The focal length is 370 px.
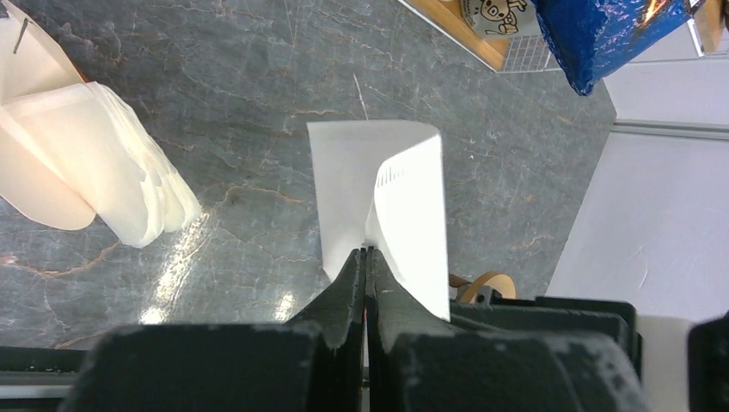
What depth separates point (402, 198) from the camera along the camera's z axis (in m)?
0.152

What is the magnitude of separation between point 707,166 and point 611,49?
2.582 feet

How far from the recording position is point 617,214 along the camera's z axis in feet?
2.980

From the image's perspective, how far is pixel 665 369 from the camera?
0.564 feet

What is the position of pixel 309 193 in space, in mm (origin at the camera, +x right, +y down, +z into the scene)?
(-66, -14, 405)

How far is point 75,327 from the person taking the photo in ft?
0.965

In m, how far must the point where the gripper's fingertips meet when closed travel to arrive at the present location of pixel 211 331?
0.117

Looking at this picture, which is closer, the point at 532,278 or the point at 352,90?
the point at 352,90

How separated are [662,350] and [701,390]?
0.020m

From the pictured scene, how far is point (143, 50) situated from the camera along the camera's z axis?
28.0 cm

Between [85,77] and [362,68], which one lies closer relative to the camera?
[85,77]

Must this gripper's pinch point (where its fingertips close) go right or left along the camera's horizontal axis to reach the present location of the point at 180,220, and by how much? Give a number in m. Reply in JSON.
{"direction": "left", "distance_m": 0.140}

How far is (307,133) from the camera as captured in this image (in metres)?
0.385

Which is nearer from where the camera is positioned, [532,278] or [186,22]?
[186,22]

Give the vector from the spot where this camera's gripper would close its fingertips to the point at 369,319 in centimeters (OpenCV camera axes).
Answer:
(0.1, 0.6, -7.0)

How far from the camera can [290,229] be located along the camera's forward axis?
0.400 m

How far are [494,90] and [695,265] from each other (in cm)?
62.0

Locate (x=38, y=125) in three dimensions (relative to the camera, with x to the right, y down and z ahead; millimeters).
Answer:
(-213, -52, 236)

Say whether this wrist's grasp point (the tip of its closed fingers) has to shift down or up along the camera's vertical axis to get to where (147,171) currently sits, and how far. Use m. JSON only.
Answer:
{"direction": "up", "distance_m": 0.039}

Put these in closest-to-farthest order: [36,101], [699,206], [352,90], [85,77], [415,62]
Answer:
[36,101] < [85,77] < [352,90] < [415,62] < [699,206]

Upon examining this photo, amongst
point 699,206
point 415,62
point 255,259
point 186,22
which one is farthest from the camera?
point 699,206

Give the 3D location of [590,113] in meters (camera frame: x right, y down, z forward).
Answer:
(0.495, -0.210, 0.830)

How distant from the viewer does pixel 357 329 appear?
0.073m

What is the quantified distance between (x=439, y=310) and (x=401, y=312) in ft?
0.310

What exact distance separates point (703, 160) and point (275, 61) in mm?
975

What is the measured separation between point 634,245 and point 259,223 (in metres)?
0.884

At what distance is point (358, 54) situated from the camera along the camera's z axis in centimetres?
40.3
